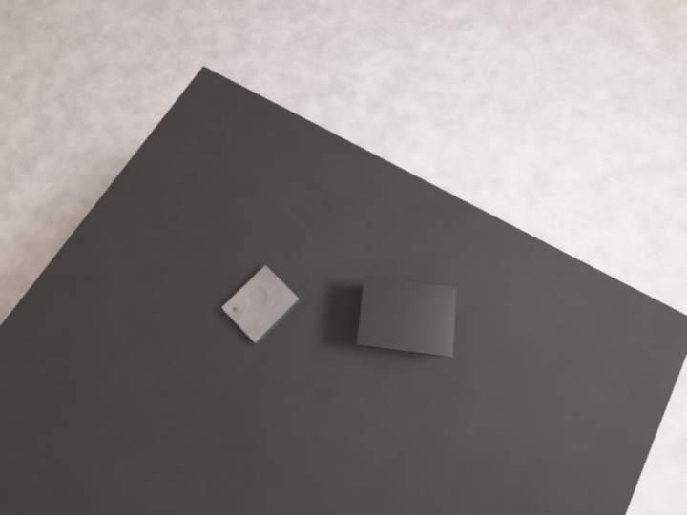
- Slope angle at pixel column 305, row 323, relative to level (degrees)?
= 0
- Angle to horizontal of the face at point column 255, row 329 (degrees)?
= 0
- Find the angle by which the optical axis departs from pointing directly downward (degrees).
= 14
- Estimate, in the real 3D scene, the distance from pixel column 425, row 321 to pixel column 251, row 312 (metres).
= 0.21
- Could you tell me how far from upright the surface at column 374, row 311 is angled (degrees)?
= 90
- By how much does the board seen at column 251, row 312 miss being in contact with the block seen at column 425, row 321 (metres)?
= 0.08
